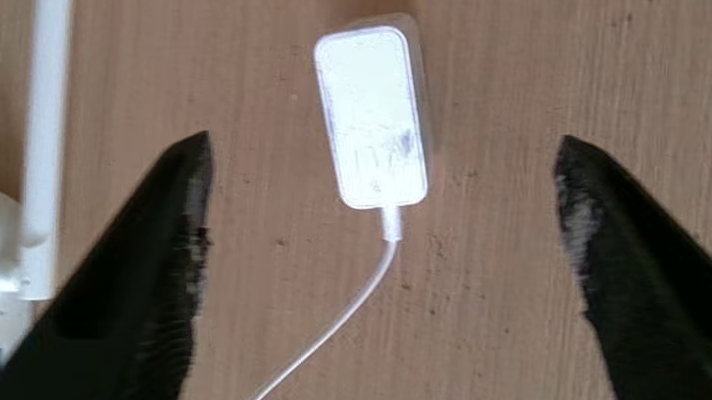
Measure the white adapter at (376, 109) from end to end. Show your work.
True size ≈ 6.0 cm
Endpoints: (361, 22), (393, 206)
Apparent size = √((393 - 361)² + (206 - 22)²) = 187 px
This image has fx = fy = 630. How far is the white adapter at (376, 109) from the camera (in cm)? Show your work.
Distance from the camera = focal length × true size / apparent size = 630 × 6.0 / 187 = 20.2 cm
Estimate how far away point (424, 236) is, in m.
0.24
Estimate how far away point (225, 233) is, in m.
0.26
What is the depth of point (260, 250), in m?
0.26
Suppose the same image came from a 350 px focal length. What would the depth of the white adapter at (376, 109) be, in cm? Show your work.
Distance from the camera = focal length × true size / apparent size = 350 × 6.0 / 187 = 11.2 cm
